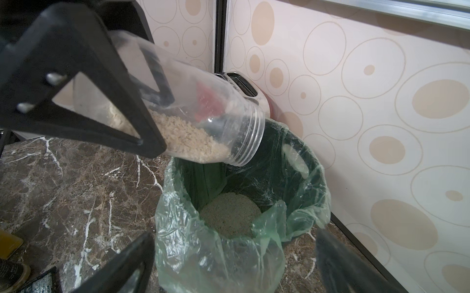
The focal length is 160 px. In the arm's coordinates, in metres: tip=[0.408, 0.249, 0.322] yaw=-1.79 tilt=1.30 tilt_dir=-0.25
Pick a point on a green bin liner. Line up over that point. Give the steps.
Green bin liner: at (204, 263)
Spot straight below the gripper: (225, 266)
Gap right in the picture: about -0.016 m
Gap up in the picture: about 0.002 m
Picture right, in the arm's axes = (cos(yaw), sin(yaw)) = (cos(-1.79), sin(-1.79)) = (-0.217, -0.976)
Picture up, in the arm's axes = (-sin(yaw), cos(yaw)) = (0.976, -0.217)
Move = gap right * picture right + gap up * picture up = -0.016 * (-0.217, -0.976) + 0.002 * (0.976, -0.217) = (0.005, 0.015) m
Target = tip + move = (0.408, 0.249) + (0.005, 0.015) = (0.413, 0.264) m
Length of the move = sqrt(0.005^2 + 0.015^2) = 0.016 m
Lined up before moving (within 0.02 m)? 0.016 < 0.02, so yes
